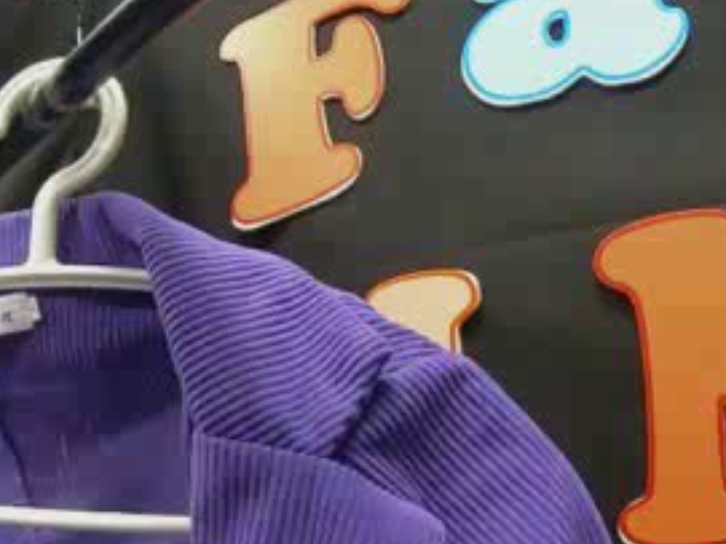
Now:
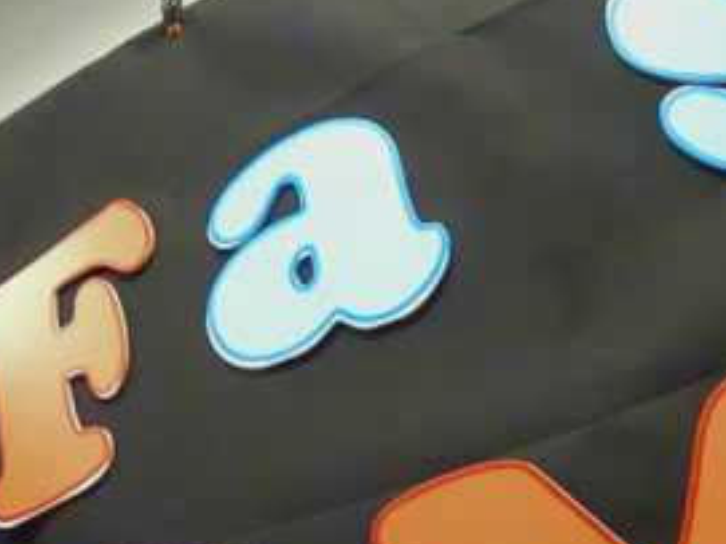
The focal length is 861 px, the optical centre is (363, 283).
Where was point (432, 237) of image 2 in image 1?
[674, 19]
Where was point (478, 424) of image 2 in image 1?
[695, 178]
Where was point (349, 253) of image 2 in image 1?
[598, 21]
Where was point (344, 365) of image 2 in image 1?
[583, 113]
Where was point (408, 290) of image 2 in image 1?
[648, 59]
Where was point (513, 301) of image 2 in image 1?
out of view
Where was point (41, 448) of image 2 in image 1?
[290, 159]
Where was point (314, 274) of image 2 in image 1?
[565, 34]
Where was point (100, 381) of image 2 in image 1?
[354, 104]
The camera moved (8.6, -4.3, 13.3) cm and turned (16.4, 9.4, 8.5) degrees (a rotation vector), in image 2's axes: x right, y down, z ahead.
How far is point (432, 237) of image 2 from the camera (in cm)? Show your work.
Same point in image 1: (674, 19)
Lens distortion: too large to triangulate
Depth by eye ≈ 73.8 cm
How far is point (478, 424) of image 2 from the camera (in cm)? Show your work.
Same point in image 1: (695, 178)
Lens distortion: too large to triangulate
Depth by eye ≈ 65.2 cm
